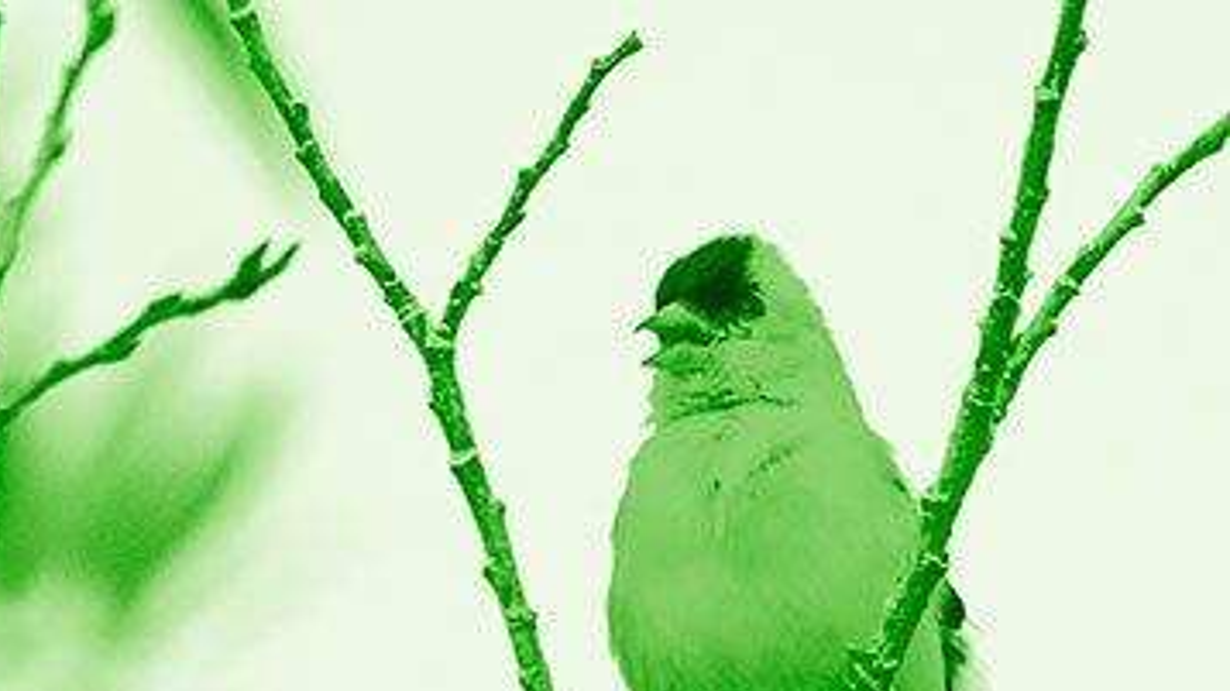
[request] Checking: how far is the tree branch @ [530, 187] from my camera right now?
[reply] 20.1in or so.
